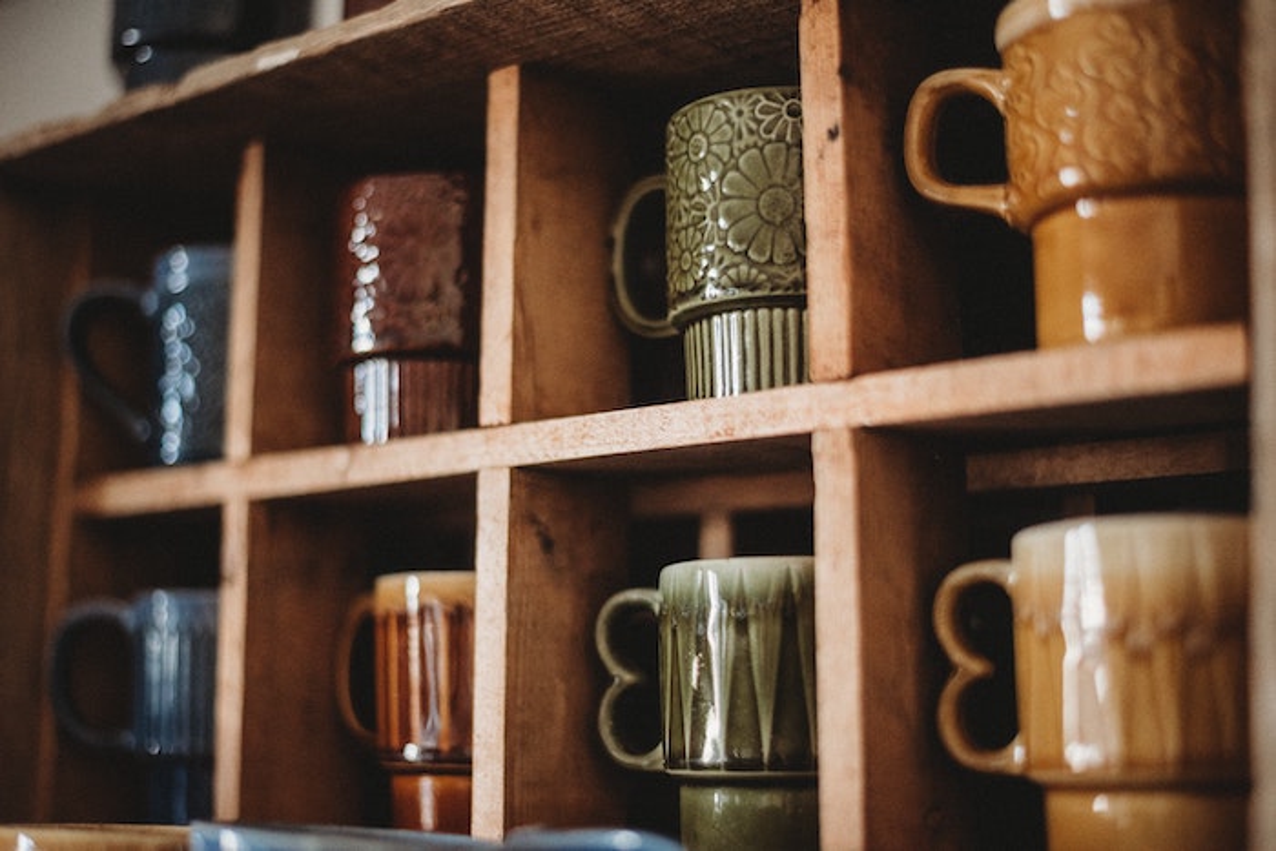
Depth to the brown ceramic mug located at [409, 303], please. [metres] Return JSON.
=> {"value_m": 0.936}
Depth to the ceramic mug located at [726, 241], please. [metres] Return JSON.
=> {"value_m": 0.846}
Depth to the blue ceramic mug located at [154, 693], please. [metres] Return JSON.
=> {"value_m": 0.993}
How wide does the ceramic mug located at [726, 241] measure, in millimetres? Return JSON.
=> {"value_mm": 70}
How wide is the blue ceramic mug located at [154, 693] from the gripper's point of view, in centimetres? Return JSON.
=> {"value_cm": 7.2}
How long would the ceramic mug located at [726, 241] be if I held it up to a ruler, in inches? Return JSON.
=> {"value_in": 4.4}
